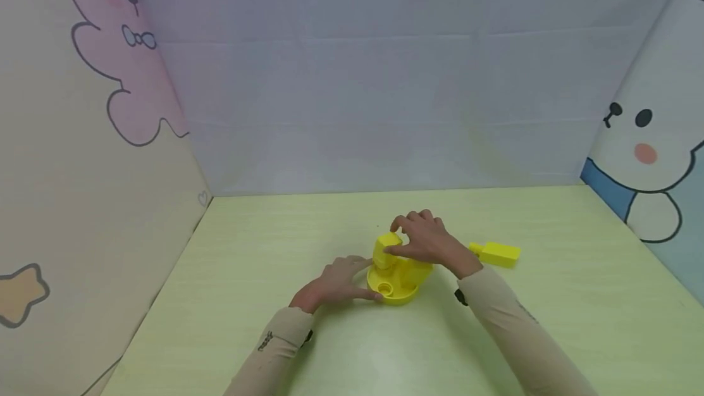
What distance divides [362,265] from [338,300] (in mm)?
104

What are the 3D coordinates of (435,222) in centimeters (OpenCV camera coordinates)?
(14.4, 4.7, 53.1)

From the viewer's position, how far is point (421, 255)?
0.473 meters

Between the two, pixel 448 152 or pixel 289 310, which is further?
pixel 448 152

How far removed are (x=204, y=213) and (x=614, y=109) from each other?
994mm

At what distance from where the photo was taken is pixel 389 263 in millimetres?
576

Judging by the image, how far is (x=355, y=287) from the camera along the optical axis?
1.742 feet

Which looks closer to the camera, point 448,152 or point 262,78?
point 262,78

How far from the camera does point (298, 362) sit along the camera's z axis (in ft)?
1.628

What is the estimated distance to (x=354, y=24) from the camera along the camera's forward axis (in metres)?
0.581

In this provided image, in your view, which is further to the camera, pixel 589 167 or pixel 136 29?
pixel 589 167

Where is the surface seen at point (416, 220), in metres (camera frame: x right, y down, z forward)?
(0.111, 0.043, 0.531)

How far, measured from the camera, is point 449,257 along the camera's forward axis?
0.445 meters

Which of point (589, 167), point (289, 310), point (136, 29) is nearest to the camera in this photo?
point (289, 310)

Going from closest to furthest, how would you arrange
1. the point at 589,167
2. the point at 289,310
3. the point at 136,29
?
the point at 289,310, the point at 136,29, the point at 589,167

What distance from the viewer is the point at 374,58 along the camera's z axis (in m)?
0.610

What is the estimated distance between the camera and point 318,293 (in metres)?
0.491

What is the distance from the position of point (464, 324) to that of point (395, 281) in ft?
0.458

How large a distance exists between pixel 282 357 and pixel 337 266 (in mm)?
188

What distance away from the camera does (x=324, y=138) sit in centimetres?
68.3

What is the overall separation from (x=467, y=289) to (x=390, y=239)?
0.173 metres

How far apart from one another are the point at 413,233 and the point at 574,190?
533mm

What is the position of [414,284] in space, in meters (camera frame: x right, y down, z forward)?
(0.112, 0.173, 0.551)
